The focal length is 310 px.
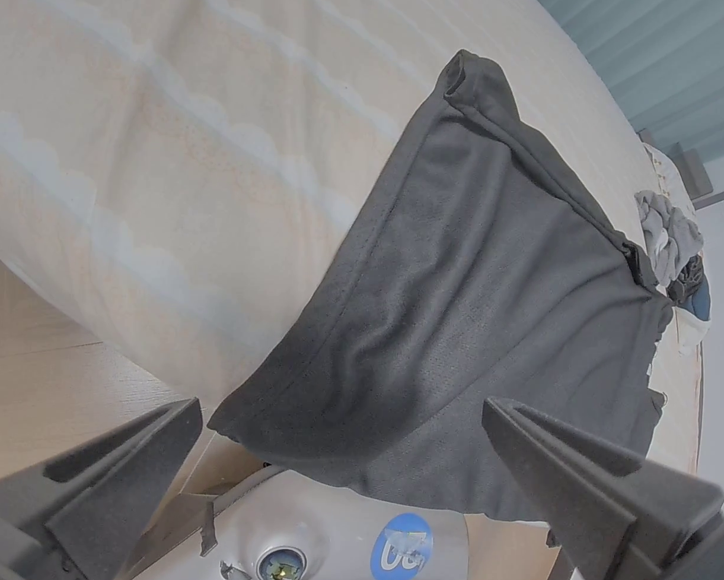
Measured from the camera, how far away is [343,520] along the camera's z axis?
0.962 feet

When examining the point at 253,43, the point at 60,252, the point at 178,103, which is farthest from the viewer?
the point at 253,43

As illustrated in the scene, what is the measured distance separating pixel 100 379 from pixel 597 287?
69.1 cm

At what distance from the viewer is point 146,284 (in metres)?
0.107

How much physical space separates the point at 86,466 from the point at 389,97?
0.230 meters

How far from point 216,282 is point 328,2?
0.737ft

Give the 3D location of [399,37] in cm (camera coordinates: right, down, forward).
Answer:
(3.6, -21.0, 20.6)

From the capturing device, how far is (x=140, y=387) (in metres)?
0.416

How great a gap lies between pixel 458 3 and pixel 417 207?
14.37 inches

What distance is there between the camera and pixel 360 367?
140mm

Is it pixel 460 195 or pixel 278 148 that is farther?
pixel 460 195

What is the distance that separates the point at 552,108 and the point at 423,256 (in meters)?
0.397

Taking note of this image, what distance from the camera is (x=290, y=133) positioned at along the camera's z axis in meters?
0.143

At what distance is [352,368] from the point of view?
0.455 feet

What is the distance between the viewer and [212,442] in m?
0.465

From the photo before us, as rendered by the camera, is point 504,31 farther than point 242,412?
Yes

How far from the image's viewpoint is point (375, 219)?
0.154m

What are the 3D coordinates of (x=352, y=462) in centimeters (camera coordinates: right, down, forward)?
(-0.4, 8.6, 14.5)

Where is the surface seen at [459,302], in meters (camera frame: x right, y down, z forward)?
(0.055, 0.007, 0.171)

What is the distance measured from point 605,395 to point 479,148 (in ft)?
0.943

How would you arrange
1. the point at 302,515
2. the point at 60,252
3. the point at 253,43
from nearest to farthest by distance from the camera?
the point at 60,252 < the point at 253,43 < the point at 302,515

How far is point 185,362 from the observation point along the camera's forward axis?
120 millimetres

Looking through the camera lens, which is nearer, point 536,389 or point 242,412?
point 242,412
